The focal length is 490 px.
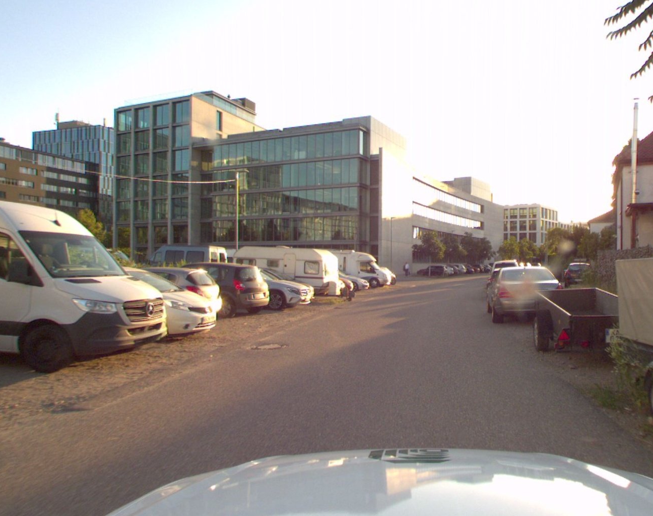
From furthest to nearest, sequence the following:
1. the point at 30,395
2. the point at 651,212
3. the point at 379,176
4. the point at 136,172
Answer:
the point at 136,172
the point at 379,176
the point at 651,212
the point at 30,395

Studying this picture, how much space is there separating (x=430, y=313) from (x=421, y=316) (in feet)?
3.07

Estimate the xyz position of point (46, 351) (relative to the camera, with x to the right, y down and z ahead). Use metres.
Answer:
(-4.00, 1.36, 7.87)

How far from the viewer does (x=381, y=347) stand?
9344mm

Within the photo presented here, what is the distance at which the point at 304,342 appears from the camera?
34.2 ft

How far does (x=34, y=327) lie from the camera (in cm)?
806

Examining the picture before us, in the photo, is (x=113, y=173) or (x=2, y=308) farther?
(x=113, y=173)

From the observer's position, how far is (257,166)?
221ft

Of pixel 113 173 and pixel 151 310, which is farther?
pixel 113 173

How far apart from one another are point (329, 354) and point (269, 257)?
1489cm

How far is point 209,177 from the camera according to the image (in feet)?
250

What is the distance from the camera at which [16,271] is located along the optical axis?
25.8 feet

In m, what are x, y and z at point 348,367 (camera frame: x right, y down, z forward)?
(0.38, 1.68, 7.61)

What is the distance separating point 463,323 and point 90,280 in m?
8.53

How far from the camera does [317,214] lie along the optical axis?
204ft

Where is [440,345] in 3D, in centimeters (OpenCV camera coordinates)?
(224, 168, 922)

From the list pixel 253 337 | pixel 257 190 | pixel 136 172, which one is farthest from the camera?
pixel 136 172

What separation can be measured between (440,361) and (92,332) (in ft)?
17.2

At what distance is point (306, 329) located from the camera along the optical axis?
1254cm

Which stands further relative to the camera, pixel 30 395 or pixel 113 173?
pixel 113 173

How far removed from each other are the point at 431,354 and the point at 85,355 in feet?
17.8

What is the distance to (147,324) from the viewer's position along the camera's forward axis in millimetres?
8542

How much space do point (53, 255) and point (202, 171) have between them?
2651 inches
